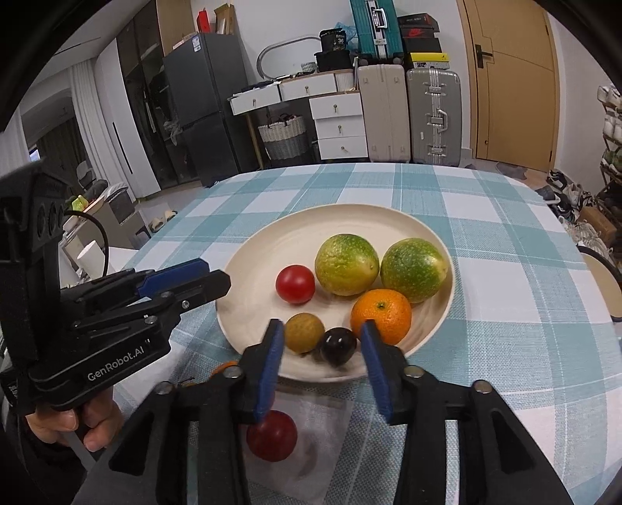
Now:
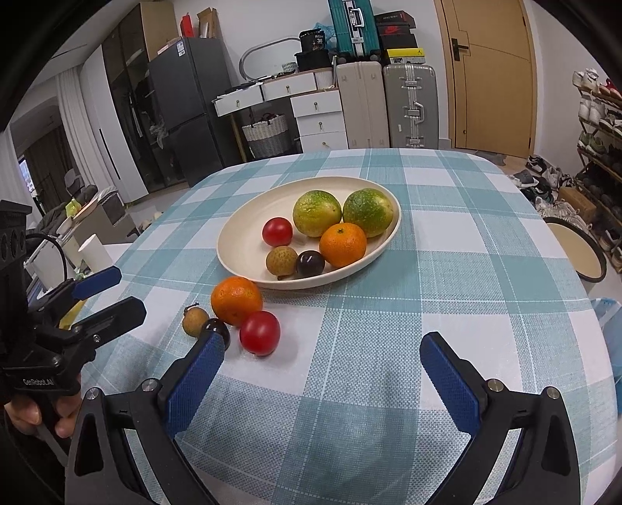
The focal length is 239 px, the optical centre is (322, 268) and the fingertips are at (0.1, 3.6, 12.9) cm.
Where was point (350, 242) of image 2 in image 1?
[393, 322]
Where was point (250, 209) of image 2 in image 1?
[261, 240]
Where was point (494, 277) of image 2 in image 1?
[546, 358]
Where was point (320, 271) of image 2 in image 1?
[350, 353]
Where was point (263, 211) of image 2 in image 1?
[278, 243]
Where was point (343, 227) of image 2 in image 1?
[384, 299]
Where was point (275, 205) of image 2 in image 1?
[293, 236]
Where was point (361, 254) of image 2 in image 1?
[405, 334]
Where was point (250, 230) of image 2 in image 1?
[261, 270]
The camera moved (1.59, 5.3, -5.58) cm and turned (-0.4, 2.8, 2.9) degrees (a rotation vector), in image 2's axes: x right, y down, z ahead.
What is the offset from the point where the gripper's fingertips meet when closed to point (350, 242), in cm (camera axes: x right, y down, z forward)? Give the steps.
Same point in image 1: (393, 322)
Lens distortion: small
With the camera's turn undone = (393, 322) rotated by (0.4, -2.8, -2.9) degrees = (383, 316)
Disparity in y = 316 - 242 = 74 px
Pixels from centre = 316 - 268 = 48 px
Depth = (focal length × move down - pixels from centre × move ahead) / disparity = (239 × 5.3 - 48 × (-5.58)) / 74 = (1266.7 - (-267.84)) / 74 = 1534.54 / 74 = 20.7 cm
Right of the camera = (x - centre x) × depth / focal length = (350 - 322) × 20.7 / 239 = 2.4 cm
Down from the camera = (y - centre y) × depth / focal length = (242 - 268) × 20.7 / 239 = -2.3 cm
Offset = (right, down, depth) - fingertips = (2.4, -2.3, 20.7) - (0.1, 3.6, 12.9) = (2.3, -5.9, 7.8) cm
Would the fingertips close on that exact spot? no
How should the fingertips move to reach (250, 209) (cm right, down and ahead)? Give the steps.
Same point in image 1: (261, 240)
Lens distortion: too large to triangulate
Depth ≈ 30.7 cm
Right of the camera ≈ -9.8 cm
Down from the camera ≈ -8.0 cm
Offset = (right, down, depth) - fingertips = (-9.8, -8.0, 30.7) - (0.1, 3.6, 12.9) = (-9.9, -11.6, 17.8) cm
Would the fingertips close on that exact spot? no
